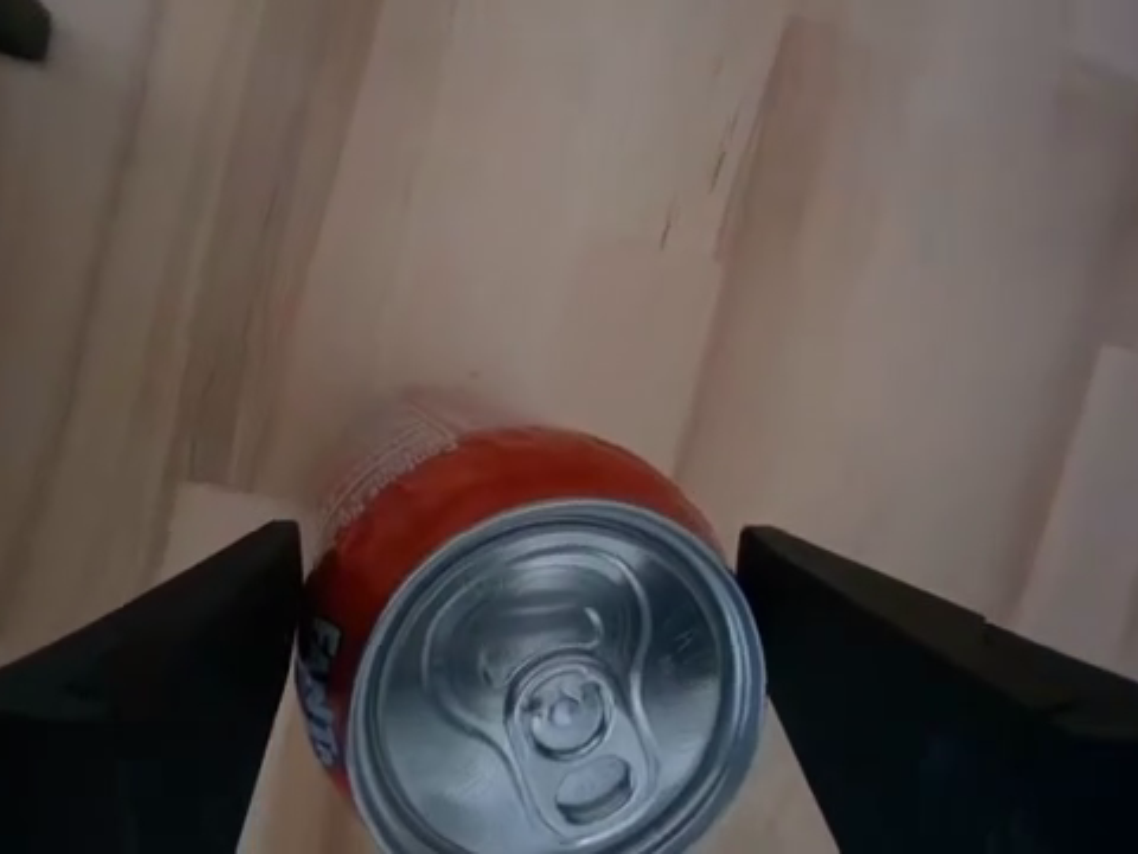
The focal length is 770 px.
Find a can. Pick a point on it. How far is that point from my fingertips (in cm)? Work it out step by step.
Where the fingertips would meet: pixel (540, 568), depth ≈ 11.0 cm
Can: pixel (529, 667), depth ≈ 9.3 cm
Forward = object depth − fingertip depth = 9.3 − 11.0 = -1.7 cm
Right of the fingertips ≈ -0.3 cm
Down from the fingertips ≈ 0.9 cm
Distance = √(forward² + right² + down²) = √((-1.7)² + (-0.3)² + 0.9²) = 1.9 cm
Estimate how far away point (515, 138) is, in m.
0.20
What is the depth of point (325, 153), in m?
0.20
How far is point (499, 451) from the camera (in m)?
0.10
